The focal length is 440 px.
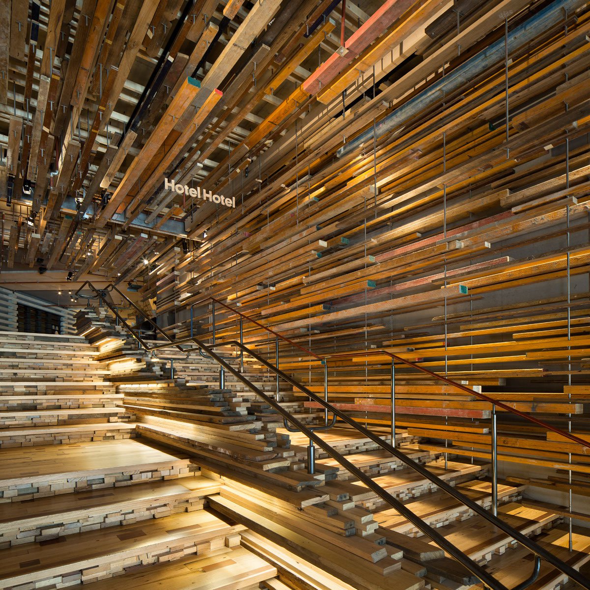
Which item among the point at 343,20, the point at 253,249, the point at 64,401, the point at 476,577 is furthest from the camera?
the point at 253,249

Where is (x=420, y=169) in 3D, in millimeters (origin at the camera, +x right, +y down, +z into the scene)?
(1429, -1429, 5023)

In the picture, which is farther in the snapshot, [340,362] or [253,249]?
[253,249]

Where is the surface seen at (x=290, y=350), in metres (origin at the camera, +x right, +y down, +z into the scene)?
(-0.07, 0.89, 7.05)

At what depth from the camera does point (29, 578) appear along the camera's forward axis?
247 centimetres

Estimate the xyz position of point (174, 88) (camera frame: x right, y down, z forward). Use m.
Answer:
(-1.26, -2.15, 4.61)

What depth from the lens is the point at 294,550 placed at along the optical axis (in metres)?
2.94

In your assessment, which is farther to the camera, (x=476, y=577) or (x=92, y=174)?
(x=92, y=174)

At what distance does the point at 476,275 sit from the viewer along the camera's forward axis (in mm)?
4383

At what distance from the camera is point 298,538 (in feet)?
9.73

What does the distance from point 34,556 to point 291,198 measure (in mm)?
5356

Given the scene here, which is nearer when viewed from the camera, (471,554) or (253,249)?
(471,554)

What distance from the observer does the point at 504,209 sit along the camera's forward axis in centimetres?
454

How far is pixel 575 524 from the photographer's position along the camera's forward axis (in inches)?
163

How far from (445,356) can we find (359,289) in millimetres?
1208

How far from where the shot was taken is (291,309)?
21.8 ft

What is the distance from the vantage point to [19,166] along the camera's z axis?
6.49 metres

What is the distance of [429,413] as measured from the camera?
427 cm

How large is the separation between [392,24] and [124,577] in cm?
490

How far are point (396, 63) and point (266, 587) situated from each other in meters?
5.15

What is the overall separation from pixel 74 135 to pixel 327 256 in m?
3.69

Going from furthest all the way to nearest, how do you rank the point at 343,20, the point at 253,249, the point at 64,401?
the point at 253,249 → the point at 64,401 → the point at 343,20

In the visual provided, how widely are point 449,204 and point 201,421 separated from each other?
383 cm
